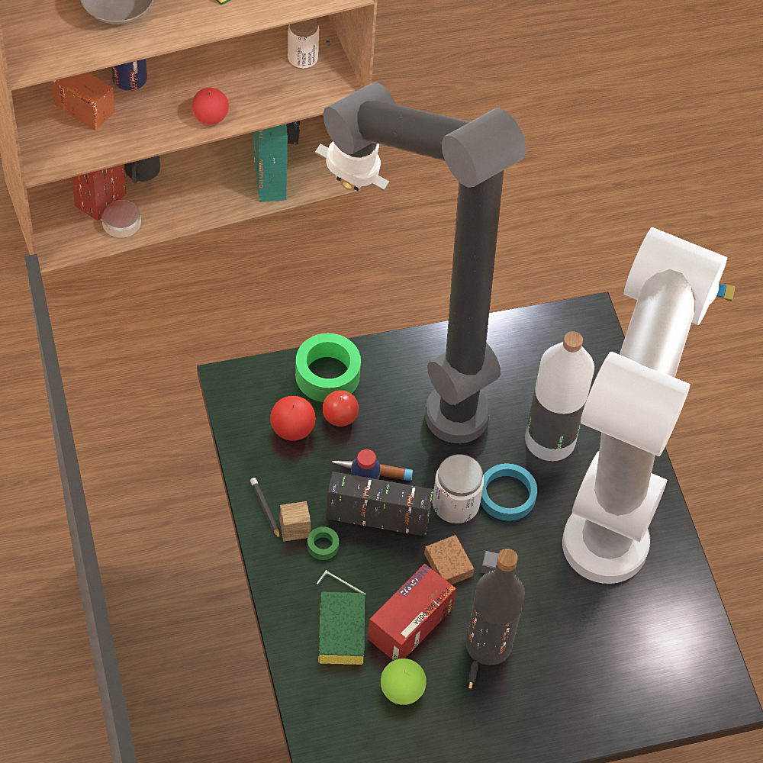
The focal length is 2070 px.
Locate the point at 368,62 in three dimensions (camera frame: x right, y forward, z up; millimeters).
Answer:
(-26, 4312, 664)

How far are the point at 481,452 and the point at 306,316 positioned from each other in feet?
3.383

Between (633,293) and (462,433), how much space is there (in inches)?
22.75

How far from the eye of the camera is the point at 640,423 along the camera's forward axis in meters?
2.820

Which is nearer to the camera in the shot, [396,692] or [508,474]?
[396,692]

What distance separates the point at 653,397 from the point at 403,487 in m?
0.685

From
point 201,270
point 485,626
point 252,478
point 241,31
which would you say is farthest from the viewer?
point 201,270

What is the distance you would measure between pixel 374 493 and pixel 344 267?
125.2cm

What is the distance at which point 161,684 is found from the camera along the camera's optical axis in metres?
4.007

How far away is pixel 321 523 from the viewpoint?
11.334 feet

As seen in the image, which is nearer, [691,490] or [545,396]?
[545,396]

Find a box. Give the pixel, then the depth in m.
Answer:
(378, 503), 3.386 m

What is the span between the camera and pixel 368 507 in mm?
3400

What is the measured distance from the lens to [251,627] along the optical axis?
4.081 m

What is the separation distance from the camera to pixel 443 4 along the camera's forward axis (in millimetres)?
4987

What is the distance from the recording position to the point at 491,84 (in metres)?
4.860

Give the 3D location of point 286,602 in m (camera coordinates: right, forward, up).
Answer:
(-0.155, 3.374, -0.360)

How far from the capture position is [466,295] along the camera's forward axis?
323.2 cm
